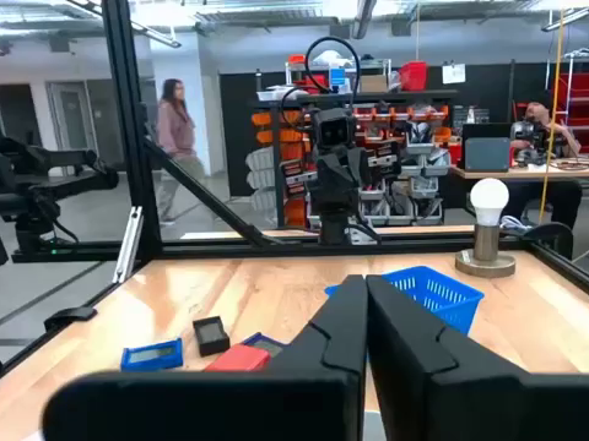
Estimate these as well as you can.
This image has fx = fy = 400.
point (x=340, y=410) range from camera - 3.4 centimetres
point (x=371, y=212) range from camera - 224.3 centimetres
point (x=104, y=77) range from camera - 459.7 centimetres
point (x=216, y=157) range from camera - 470.8 centimetres
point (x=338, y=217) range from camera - 74.4 centimetres
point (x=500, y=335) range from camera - 44.7 centimetres
